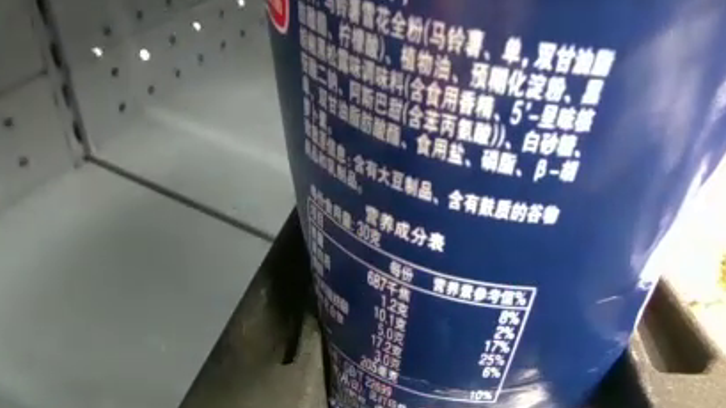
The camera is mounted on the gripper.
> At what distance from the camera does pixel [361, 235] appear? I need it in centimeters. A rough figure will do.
It's about 7 cm away.
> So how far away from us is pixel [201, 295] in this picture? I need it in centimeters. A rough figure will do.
27 cm from the camera.
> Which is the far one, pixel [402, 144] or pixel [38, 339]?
My answer is pixel [38, 339].
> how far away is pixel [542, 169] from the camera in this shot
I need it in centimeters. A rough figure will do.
5 cm, roughly.
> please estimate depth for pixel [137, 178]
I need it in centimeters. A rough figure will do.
That's 32 cm.
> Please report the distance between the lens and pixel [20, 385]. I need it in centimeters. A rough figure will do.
It's roughly 23 cm from the lens.
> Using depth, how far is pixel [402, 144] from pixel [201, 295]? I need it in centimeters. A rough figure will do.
About 23 cm.
